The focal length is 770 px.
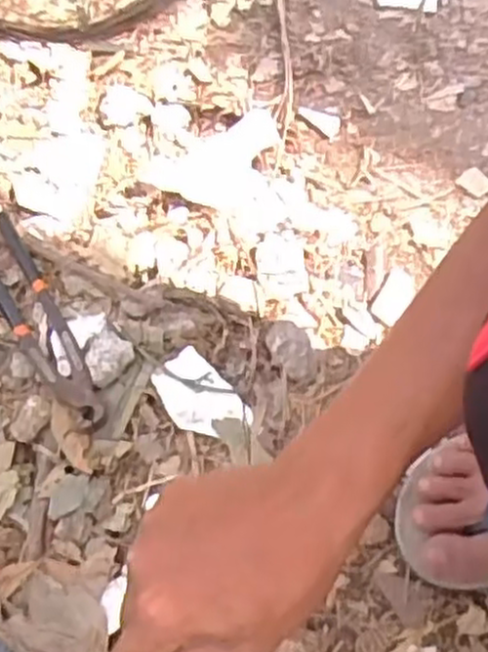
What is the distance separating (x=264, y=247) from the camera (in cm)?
65.2

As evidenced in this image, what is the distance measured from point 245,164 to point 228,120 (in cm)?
4.6

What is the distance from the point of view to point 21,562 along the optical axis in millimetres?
547

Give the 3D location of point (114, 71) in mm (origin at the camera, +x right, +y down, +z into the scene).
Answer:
(-125, -244, 732)

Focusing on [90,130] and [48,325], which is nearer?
[48,325]

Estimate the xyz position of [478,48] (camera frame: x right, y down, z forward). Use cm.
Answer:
(22.8, -27.0, 75.2)

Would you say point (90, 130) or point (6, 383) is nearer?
point (6, 383)

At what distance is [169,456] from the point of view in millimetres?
594

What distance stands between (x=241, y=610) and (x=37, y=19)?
25.29 inches

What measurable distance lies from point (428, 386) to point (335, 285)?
0.999 feet

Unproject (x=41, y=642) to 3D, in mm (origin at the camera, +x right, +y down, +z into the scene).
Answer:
(-137, 213, 517)

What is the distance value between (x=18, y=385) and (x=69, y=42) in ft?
1.153

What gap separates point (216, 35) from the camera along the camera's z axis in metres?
0.753

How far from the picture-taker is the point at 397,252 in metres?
0.658

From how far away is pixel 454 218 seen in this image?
2.206ft

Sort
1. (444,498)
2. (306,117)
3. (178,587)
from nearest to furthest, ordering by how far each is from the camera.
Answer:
1. (178,587)
2. (444,498)
3. (306,117)

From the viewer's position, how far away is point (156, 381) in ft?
2.003

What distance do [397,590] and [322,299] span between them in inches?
9.20

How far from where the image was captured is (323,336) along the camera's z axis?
632 millimetres

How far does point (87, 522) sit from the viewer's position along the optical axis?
57.0 centimetres

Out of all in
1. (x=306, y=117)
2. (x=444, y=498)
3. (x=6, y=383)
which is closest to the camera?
(x=444, y=498)

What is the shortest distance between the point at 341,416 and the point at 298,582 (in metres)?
0.076

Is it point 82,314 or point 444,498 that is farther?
point 82,314
